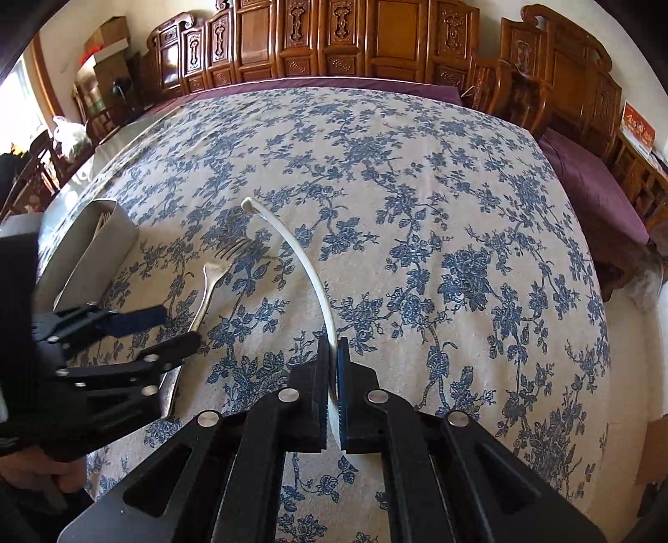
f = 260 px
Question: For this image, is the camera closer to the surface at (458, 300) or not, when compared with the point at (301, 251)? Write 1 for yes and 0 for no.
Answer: 0

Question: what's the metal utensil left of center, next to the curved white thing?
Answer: It's a fork.

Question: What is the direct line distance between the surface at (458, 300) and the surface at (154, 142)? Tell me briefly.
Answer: Approximately 65.9 cm.

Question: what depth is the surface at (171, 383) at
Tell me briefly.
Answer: Its depth is about 16.2 cm.

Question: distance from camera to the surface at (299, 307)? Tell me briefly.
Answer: It's about 19.3 cm away.

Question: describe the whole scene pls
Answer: A black gripper holds a thin, curved white object over a table with a blue floral cloth. A fork and a light grey tray are on the left, along with a second black gripper and part of a person's hand. Carved wooden seating with purple cushions runs along the back and right.

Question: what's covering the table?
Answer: A cream tablecloth with blue flowers

